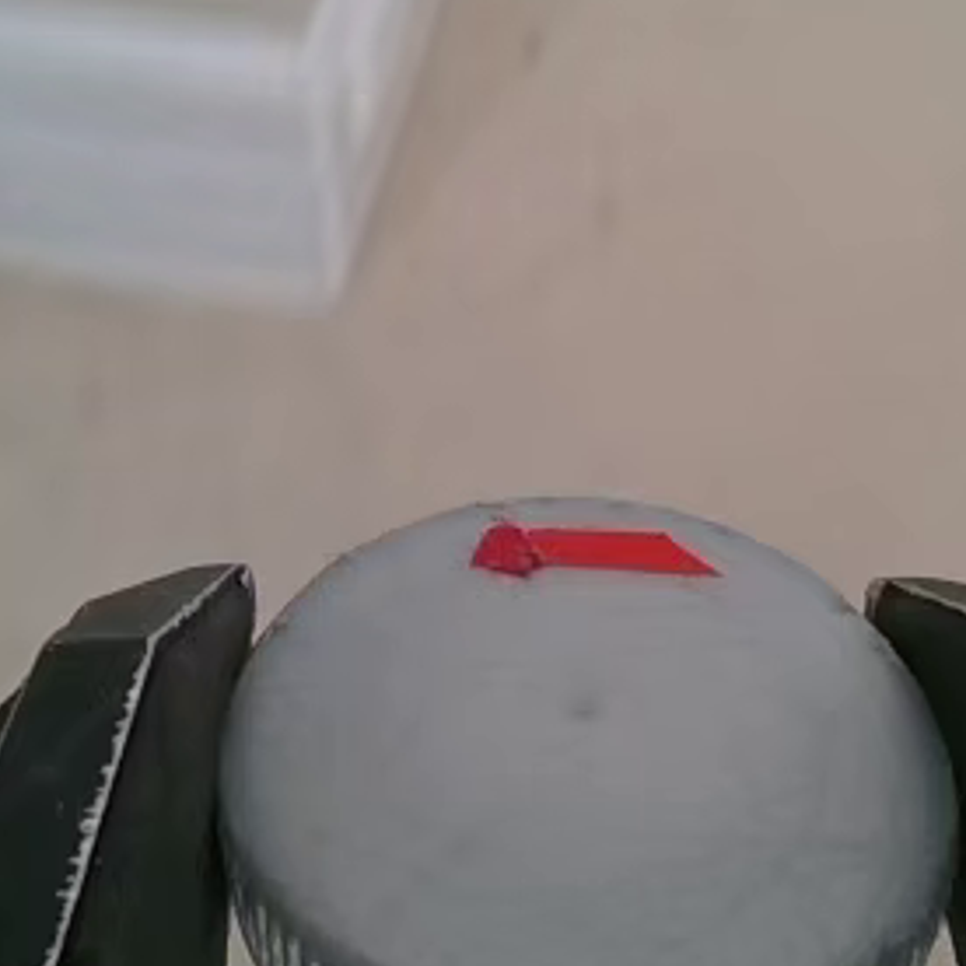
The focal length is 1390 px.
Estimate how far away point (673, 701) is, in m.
0.085
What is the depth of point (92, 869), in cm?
6.3
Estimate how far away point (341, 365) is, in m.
0.186
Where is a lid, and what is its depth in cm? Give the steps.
Pixel: (589, 803)
Endpoints: (225, 824), (953, 824)
Size in pixels = 953 - 225 = 728 px
True size: about 4.3 cm
Distance from the camera = focal length * true size / size in pixels = 1390 * 4.3 / 728 = 8.2 cm
